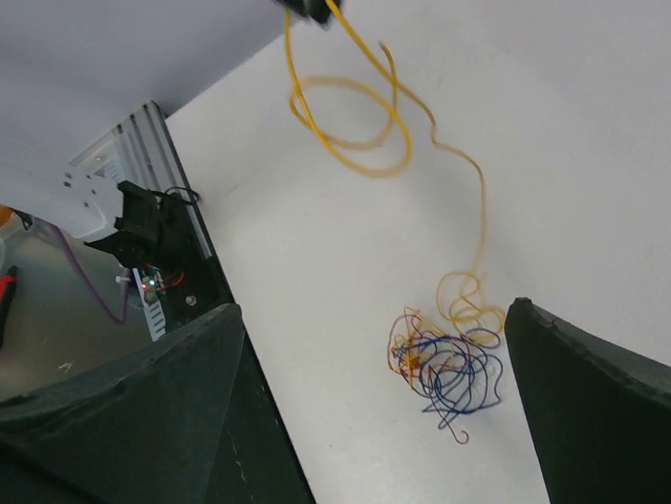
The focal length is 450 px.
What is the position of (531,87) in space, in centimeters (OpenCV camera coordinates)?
(24.0, -20.2, 53.5)

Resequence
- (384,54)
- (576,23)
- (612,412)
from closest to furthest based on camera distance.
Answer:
1. (612,412)
2. (576,23)
3. (384,54)

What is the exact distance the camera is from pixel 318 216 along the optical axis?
0.602 m

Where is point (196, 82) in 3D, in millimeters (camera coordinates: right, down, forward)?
(-246, -301, 823)

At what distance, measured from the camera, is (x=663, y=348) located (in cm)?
40.2

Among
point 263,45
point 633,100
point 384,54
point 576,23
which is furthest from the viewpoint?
point 263,45

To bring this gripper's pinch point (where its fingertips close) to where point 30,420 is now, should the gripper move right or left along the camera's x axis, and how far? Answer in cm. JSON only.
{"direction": "left", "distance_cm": 5.1}

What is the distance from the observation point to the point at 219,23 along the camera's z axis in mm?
748

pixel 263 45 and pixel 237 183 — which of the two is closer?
pixel 237 183

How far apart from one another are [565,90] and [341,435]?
47.9cm

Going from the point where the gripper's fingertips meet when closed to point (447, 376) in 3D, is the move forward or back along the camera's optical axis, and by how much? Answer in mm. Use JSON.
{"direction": "forward", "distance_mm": 325}

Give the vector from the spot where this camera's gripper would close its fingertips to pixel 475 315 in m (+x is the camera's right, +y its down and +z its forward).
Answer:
(0.141, 0.051, 0.333)

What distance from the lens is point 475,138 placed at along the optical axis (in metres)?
0.544

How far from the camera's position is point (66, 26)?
0.680 m

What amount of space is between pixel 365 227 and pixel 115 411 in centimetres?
49.8

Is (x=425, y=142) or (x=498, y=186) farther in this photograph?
(x=425, y=142)

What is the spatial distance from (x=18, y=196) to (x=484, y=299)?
0.491 m

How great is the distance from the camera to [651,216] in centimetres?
43.9

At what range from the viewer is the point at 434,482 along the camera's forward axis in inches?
17.66

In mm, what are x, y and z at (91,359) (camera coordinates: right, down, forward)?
(-353, 156, 684)

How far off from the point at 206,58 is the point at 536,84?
21.55 inches

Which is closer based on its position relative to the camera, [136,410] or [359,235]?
[136,410]

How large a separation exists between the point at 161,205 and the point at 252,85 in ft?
0.763

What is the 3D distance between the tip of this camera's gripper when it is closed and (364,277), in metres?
0.401

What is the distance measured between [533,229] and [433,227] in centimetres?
11.3

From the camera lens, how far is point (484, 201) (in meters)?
0.516

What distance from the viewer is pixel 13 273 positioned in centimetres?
80.9
